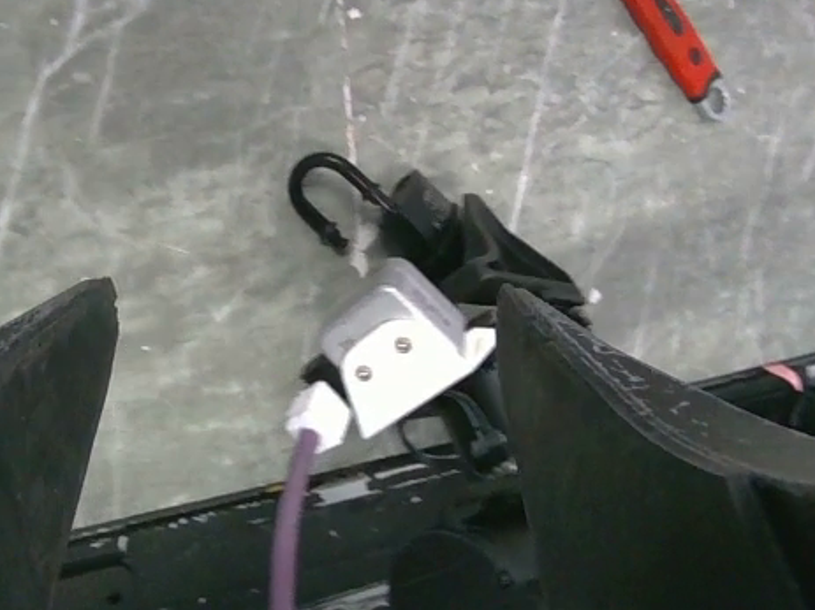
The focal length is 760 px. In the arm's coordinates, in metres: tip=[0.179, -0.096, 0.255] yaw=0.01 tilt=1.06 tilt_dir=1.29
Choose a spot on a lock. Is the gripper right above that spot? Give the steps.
Lock: pixel (323, 194)
Where the gripper would land: (99, 289)
Offset right in the image ~ 0.119 m
Offset up in the image ~ 0.054 m
Image right, in the arm's axes = (cos(yaw), sin(yaw)) = (cos(0.01), sin(0.01)) = (1.000, 0.010)
Image up, in the arm's axes = (-sin(yaw), cos(yaw)) = (-0.010, 1.000)
Move = offset right * image right + offset up * image up = 0.119 * (1.000, 0.010) + 0.054 * (-0.010, 1.000) = (0.118, 0.055) m
Goal = tip + move = (0.179, -0.096) + (0.118, 0.055) = (0.297, -0.041) m
Distance to move = sqrt(0.118**2 + 0.055**2) = 0.130 m
Lined up (within 0.02 m)? 0.130 >= 0.02, so no
